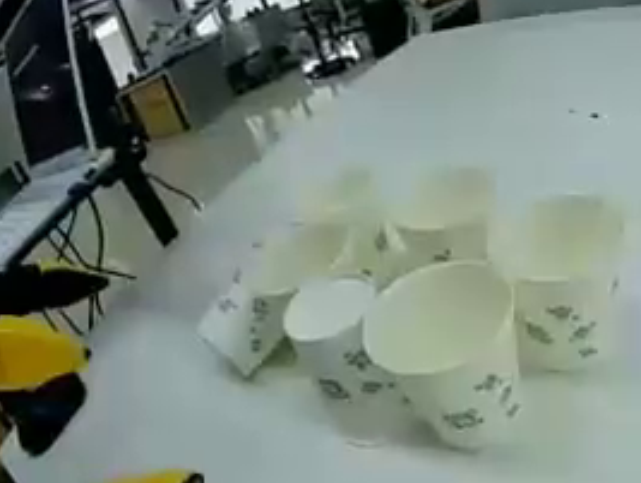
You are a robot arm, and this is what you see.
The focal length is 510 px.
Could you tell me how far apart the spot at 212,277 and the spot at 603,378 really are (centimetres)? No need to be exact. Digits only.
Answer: 40
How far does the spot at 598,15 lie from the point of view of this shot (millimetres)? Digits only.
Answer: 843
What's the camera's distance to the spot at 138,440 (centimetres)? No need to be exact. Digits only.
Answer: 37
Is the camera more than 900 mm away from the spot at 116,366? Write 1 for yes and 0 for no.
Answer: 0
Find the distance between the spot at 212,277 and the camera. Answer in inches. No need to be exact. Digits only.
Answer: 21
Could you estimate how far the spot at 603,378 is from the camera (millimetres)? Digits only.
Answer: 240
